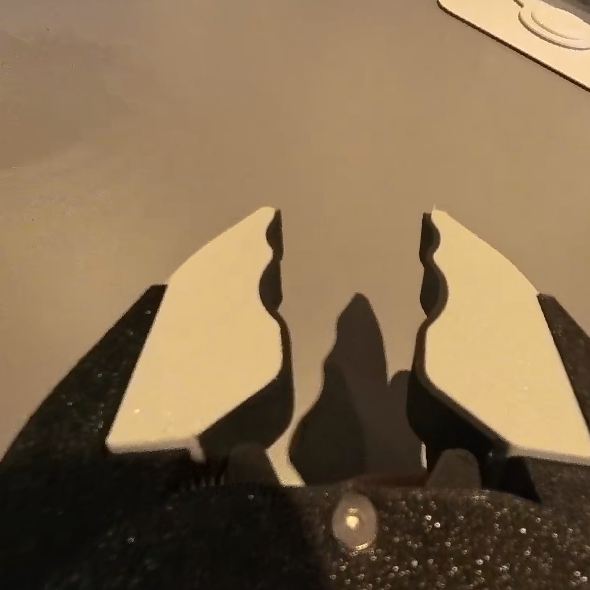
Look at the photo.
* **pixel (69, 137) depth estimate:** 23 cm
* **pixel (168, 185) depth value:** 22 cm
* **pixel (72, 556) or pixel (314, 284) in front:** Pixel (72, 556)
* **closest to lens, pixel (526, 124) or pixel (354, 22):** Pixel (526, 124)
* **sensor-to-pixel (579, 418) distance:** 6 cm
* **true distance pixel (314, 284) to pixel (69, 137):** 16 cm
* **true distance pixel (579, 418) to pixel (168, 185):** 21 cm
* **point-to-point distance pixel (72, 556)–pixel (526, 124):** 34 cm
